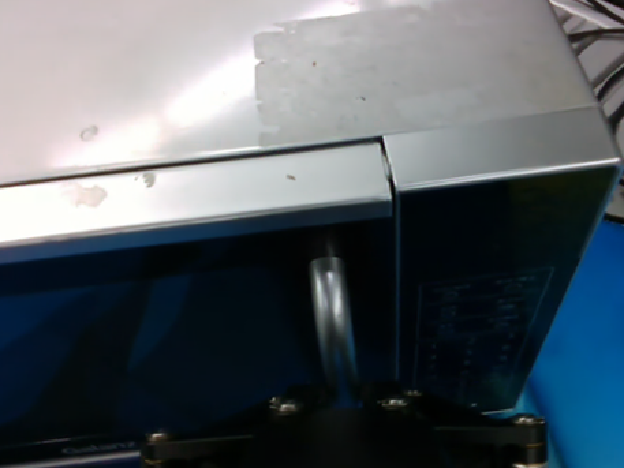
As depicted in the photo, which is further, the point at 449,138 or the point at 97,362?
the point at 97,362

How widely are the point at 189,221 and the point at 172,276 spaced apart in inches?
1.50

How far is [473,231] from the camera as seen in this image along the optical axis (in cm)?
21.0

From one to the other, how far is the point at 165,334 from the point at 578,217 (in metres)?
0.17

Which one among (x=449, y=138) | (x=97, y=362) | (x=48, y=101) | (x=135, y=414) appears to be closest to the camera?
(x=449, y=138)

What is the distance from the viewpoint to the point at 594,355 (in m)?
0.41

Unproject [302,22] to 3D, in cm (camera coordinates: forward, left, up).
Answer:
(23.5, 0.4, 8.0)

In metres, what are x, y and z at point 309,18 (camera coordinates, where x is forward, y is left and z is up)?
(0.236, 0.001, 0.082)

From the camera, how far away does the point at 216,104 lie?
0.22 m

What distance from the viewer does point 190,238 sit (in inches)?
8.04

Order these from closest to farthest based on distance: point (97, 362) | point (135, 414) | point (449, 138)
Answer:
1. point (449, 138)
2. point (97, 362)
3. point (135, 414)

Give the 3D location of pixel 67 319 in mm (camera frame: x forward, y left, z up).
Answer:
(248, 95, -34)

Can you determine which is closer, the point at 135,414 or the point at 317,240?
the point at 317,240

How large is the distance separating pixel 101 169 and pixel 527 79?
5.80 inches

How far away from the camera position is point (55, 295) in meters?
0.23

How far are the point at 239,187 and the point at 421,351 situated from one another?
0.13 meters

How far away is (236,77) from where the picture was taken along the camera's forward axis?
225 millimetres

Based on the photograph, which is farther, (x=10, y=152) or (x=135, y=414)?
(x=135, y=414)

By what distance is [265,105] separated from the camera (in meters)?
0.22

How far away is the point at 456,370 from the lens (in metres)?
0.30

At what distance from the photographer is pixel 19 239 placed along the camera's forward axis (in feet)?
0.65

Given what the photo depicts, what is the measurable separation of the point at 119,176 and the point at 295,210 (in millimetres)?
60

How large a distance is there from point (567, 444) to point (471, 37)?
28.3 cm
